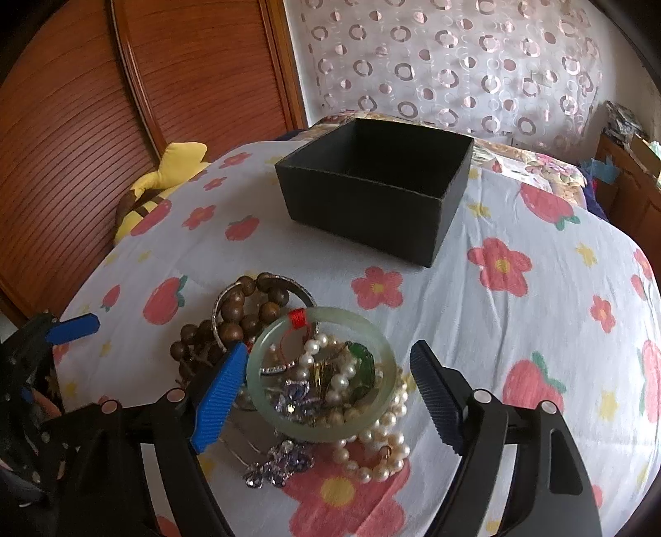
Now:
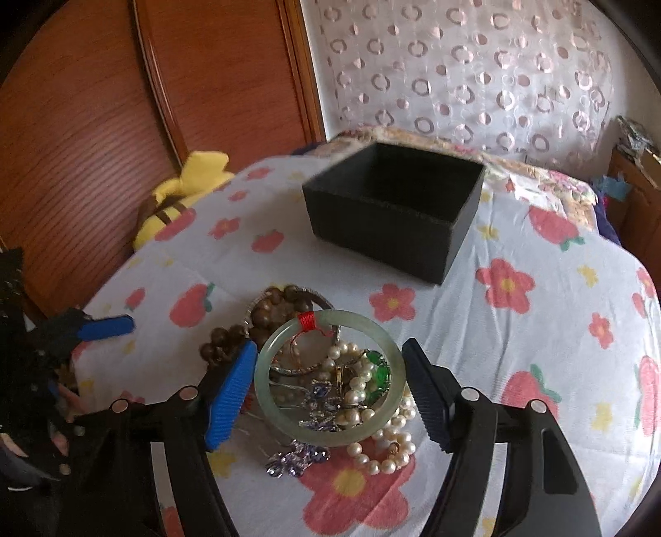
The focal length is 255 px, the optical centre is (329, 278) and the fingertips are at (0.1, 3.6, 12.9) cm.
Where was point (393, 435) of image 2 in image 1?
[384, 436]
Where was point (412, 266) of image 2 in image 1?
[398, 247]
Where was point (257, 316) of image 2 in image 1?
[226, 308]
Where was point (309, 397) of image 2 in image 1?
[284, 400]
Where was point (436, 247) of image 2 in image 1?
[423, 224]
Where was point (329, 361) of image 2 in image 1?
[306, 357]
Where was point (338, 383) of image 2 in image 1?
[318, 382]
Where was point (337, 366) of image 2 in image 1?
[316, 363]
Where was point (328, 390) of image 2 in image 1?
[306, 390]
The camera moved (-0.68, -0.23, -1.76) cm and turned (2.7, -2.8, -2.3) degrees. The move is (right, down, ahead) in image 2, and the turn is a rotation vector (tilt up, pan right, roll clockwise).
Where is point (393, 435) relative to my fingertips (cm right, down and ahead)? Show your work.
Same point in image 1: (384, 436)
Lens distortion: significant, but it mostly cancels in the depth
Without the rotation = (384, 436) rotated by (-2.7, 2.8, 2.3) degrees = (392, 458)
Disparity in y = 458 - 435 = 23 px
Pixels from centre = 458 - 278 = 180 px
Depth = (focal length * move down - pixels from centre * move ahead) / disparity = (255 * (-0.23) - 180 * (-1.76)) / 23 = (-58.65 - (-316.8)) / 23 = 258.15 / 23 = 11.2 cm
Right of the camera ~ 3.4 cm
Down from the camera ~ 8.2 cm
Offset = (right, down, depth) - fingertips = (3.4, 8.2, 11.2) - (0.1, 3.6, 12.9) = (3.3, 4.6, -1.7) cm
Between the fingers? no
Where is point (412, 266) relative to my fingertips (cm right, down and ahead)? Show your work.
Same point in image 1: (398, 247)
Lens distortion: small
Without the rotation = (398, 247) rotated by (-2.7, 2.8, 2.3) degrees = (412, 262)
Disparity in y = 262 - 266 = -4 px, too small to triangulate
Depth ~ 18.3 cm
Right of the camera ~ 6.2 cm
Down from the camera ~ -0.9 cm
Offset = (right, down, depth) - fingertips = (6.2, -0.9, 18.3) - (0.1, 3.6, 12.9) = (6.1, -4.5, 5.4) cm
Between the fingers? no
